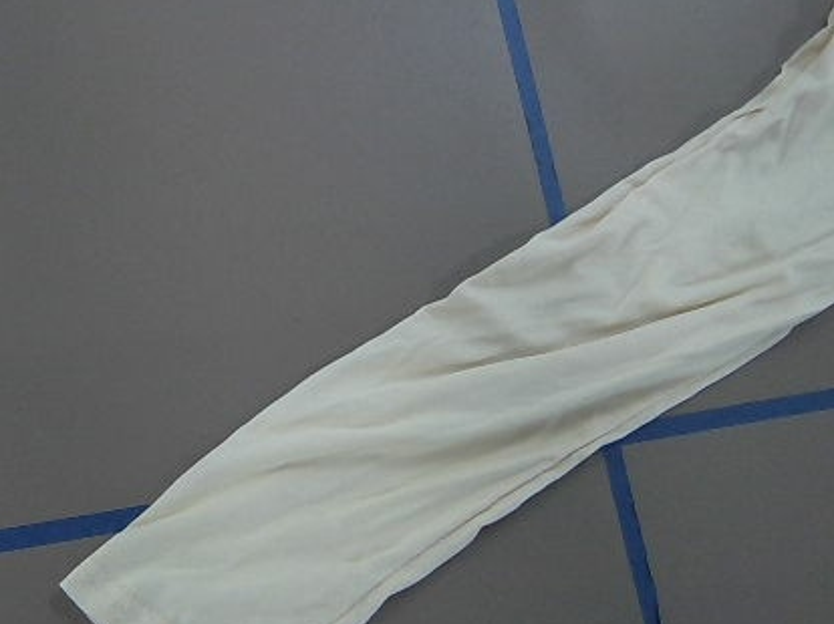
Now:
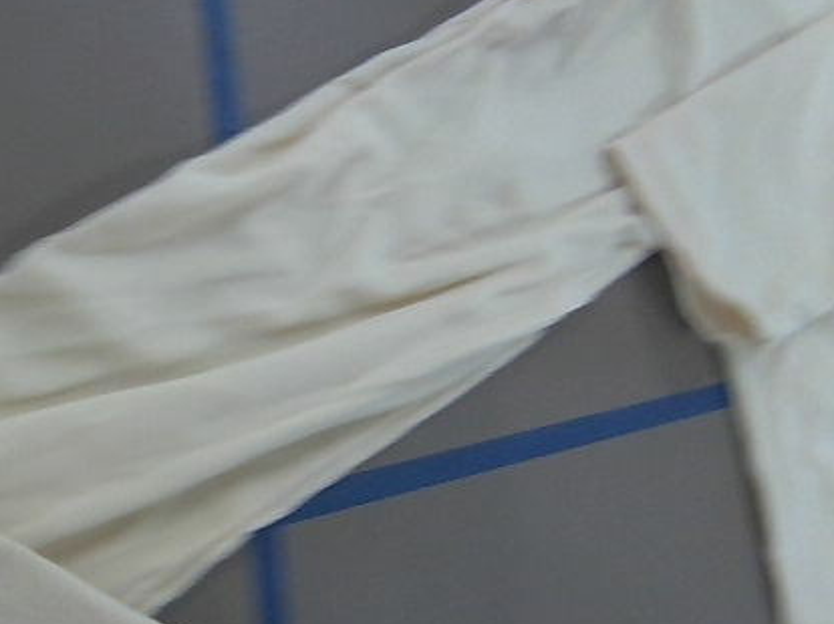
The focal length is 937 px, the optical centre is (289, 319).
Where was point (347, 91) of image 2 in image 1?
[630, 186]
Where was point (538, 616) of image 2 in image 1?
[810, 520]
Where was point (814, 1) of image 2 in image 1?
out of view
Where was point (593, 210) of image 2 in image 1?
[819, 248]
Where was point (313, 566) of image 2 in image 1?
[640, 471]
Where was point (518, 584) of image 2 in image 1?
[791, 496]
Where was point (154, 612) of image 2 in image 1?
[546, 484]
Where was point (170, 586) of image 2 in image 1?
[553, 472]
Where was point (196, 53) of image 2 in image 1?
[539, 176]
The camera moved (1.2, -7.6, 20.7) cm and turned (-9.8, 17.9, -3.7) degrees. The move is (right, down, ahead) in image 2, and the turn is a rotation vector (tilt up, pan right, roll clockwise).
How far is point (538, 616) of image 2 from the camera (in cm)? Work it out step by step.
Match in image 1: (810, 520)
Lens distortion: small
With the camera's turn undone = (810, 520) rotated by (9.8, -17.9, 3.7) degrees = (460, 363)
Disparity in y = 363 − 616 = -253 px
Pixels from centre = 363 − 319 = 44 px
Depth = (focal length × move down − pixels from centre × move ahead) / disparity = (937 × (-7.6) − 44 × 20.7) / (-253) = (-7121.2 − 910.8) / (-253) = -8032 / (-253) = 31.7 cm
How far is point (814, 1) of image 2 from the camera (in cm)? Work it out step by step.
Match in image 1: out of view, so can't triangulate
Depth by eye ≈ 41.5 cm
